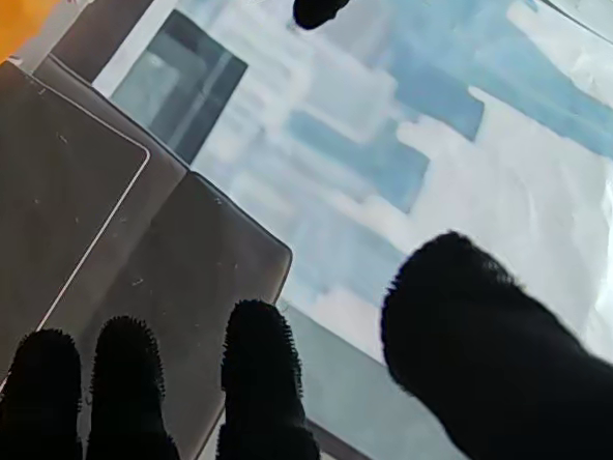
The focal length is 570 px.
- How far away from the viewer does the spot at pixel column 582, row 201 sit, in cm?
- 87.3cm
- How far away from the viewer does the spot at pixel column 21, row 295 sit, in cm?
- 52.1cm
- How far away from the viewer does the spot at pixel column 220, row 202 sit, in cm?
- 62.5cm
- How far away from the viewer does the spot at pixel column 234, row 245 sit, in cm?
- 62.2cm
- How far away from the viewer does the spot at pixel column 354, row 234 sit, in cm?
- 70.5cm
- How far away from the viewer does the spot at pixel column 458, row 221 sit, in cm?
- 77.3cm
